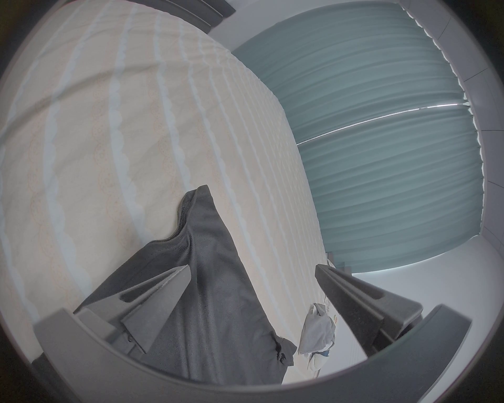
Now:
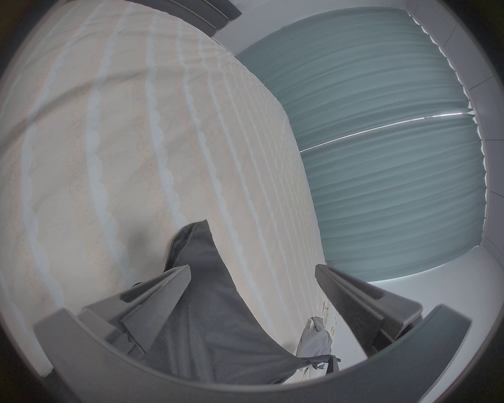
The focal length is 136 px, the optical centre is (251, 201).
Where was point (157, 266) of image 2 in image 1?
[169, 228]
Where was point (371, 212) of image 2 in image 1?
[369, 202]
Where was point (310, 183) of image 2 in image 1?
[308, 175]
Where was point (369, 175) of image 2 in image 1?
[366, 166]
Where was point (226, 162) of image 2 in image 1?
[229, 145]
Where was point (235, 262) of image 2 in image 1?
[239, 234]
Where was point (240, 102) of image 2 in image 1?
[238, 95]
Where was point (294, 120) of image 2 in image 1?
[291, 113]
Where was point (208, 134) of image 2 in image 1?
[212, 121]
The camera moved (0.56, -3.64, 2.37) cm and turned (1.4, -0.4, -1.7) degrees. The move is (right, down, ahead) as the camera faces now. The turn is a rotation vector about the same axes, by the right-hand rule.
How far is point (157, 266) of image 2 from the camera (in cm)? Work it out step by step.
In image 1: (169, 228)
Lens distortion: too large to triangulate
Depth ≈ 11.7 cm
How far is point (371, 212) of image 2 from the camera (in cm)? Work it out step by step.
In image 1: (369, 202)
Lens distortion: too large to triangulate
Depth ≈ 110.2 cm
